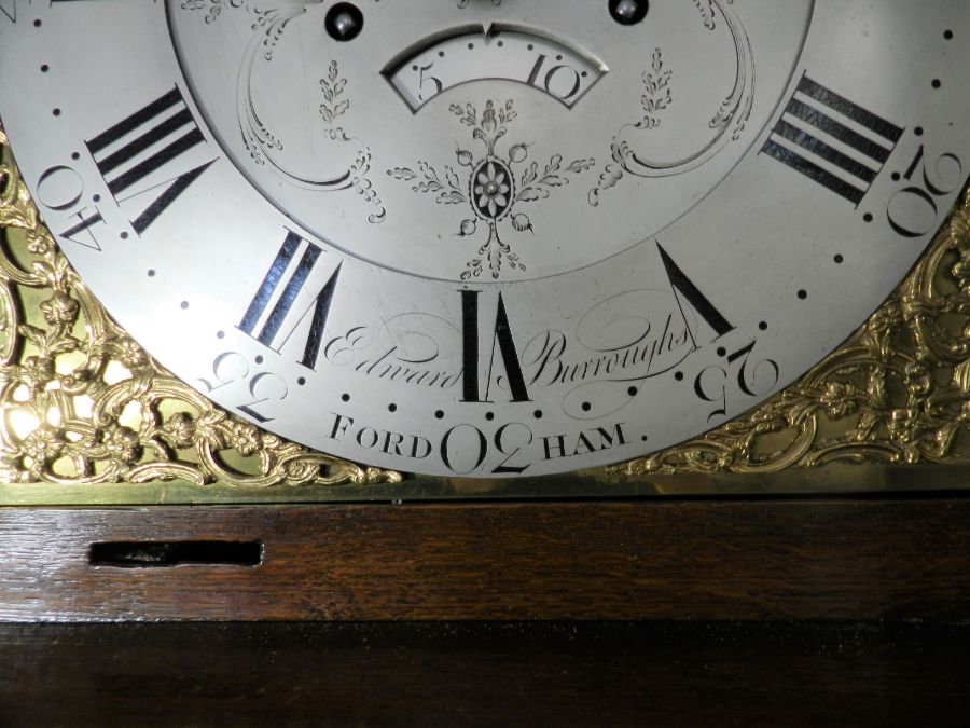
estimated depth of the roman numeral viii at (151, 155) - 15.0 inches
est. distance the roman numeral viii at (151, 155) to pixel (115, 1) - 1.7 inches
camera-to-curved slot aperture at (495, 64) distance - 14.9 inches
depth reading for the engraved leaf sprig at (490, 186) - 14.9 inches
depth to the keyhole slot at (176, 553) - 15.1 inches
viewer distance to pixel (260, 52) - 15.0 inches
